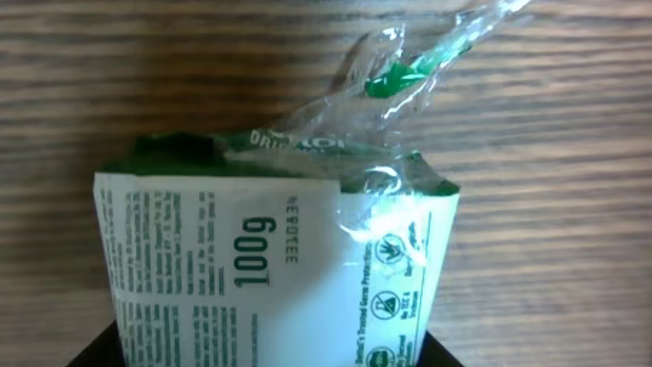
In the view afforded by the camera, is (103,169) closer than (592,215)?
Yes

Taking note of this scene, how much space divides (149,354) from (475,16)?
0.276ft

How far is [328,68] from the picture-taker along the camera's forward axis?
0.303 ft

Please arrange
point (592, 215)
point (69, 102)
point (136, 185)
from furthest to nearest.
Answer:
1. point (592, 215)
2. point (69, 102)
3. point (136, 185)

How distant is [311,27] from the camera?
89 millimetres

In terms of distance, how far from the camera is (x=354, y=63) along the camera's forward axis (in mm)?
93

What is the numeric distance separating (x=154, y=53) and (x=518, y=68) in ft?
0.238

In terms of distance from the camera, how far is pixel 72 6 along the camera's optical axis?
82mm

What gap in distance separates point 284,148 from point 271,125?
0.012 m

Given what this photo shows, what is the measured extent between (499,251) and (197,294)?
0.237ft

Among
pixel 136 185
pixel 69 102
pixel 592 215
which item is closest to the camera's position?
pixel 136 185

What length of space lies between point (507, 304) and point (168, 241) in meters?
0.085

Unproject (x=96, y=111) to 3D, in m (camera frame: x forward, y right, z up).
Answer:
(0.089, -0.046, 0.015)

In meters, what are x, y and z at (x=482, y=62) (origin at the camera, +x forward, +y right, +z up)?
(0.096, 0.031, 0.024)

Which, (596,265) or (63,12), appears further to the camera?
(596,265)

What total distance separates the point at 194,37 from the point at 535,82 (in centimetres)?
6.9

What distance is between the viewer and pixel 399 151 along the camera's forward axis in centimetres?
9.6

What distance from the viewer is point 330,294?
0.230 feet

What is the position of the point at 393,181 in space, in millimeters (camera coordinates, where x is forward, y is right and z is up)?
(71, 10, 0)

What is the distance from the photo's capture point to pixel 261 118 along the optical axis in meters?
0.094

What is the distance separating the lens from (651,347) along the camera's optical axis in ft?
0.409

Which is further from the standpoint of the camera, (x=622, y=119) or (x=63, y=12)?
(x=622, y=119)

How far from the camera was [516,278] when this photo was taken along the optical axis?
0.114m
